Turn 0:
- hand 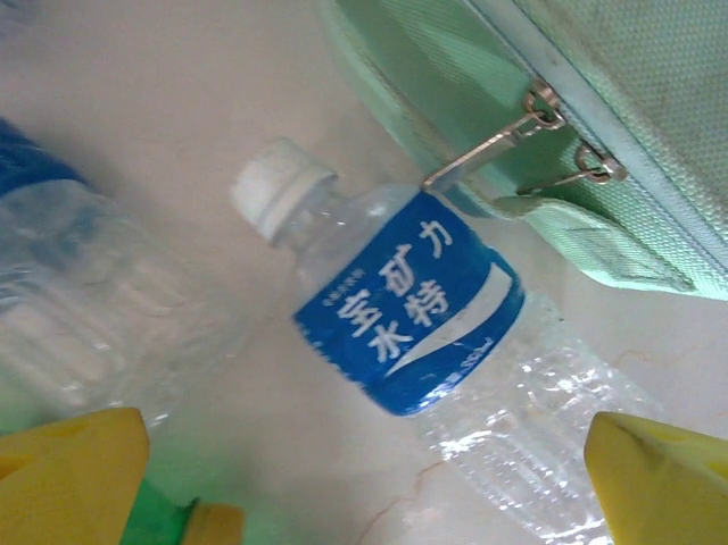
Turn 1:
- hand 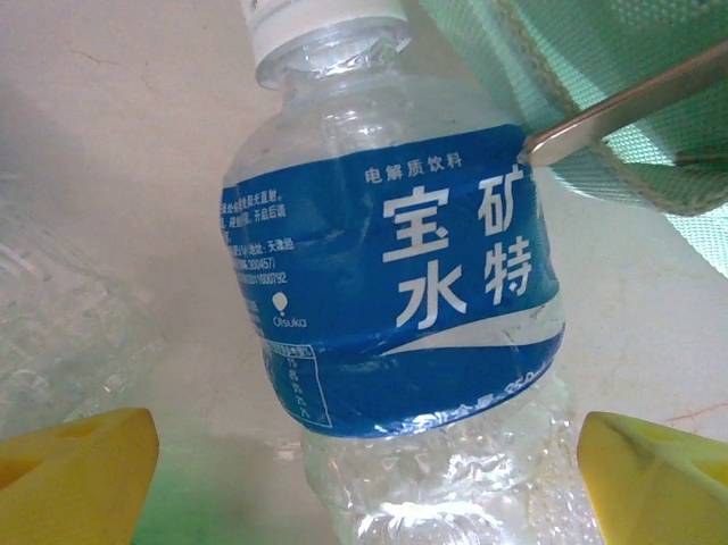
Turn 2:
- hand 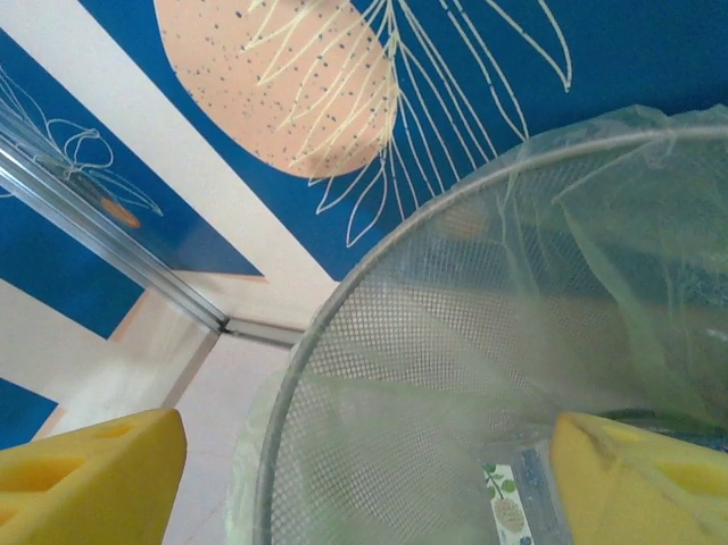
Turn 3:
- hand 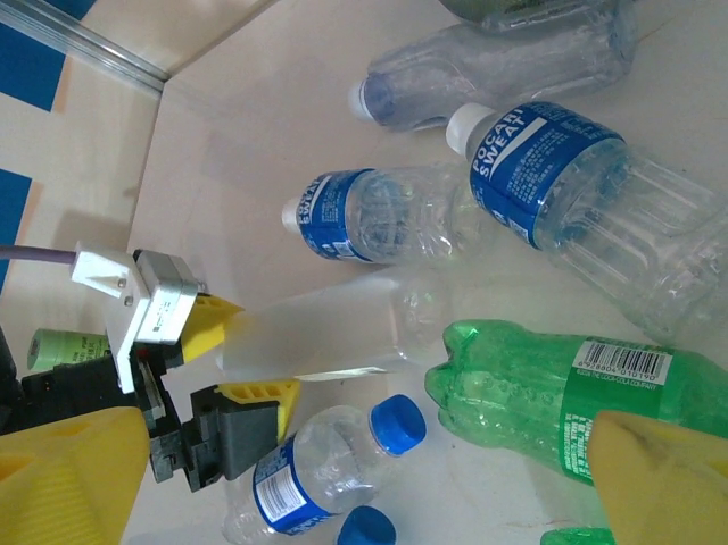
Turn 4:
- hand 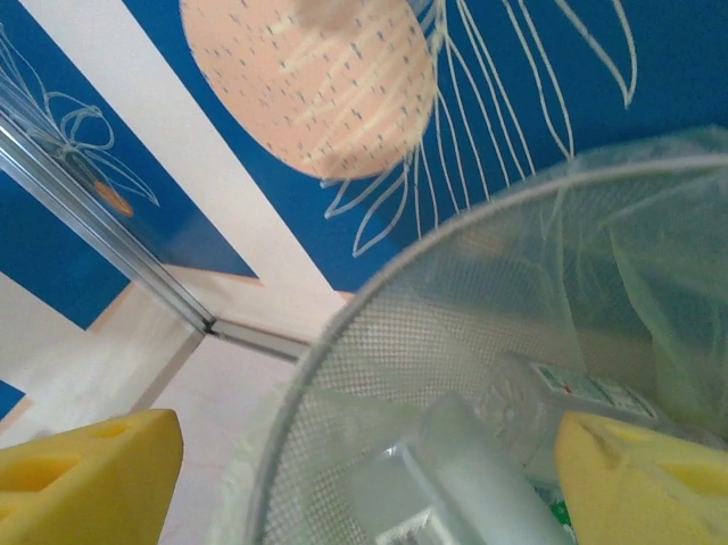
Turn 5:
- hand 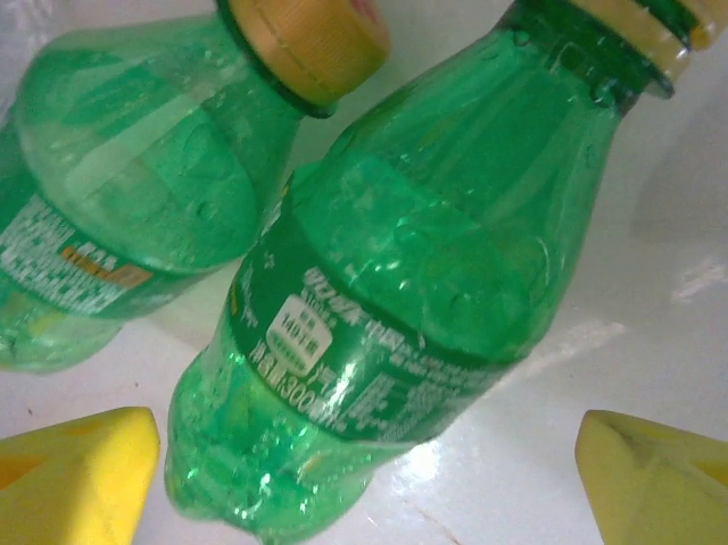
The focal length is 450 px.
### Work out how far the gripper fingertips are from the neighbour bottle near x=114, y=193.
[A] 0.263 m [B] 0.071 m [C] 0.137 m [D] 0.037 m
B

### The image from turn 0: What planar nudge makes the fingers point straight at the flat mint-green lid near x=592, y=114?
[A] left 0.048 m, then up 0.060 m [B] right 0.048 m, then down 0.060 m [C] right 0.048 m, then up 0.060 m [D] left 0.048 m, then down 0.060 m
C

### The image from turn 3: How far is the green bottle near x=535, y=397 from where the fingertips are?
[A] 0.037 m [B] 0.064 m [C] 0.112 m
C

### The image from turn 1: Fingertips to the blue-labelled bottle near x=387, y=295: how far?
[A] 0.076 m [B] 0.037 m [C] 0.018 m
B

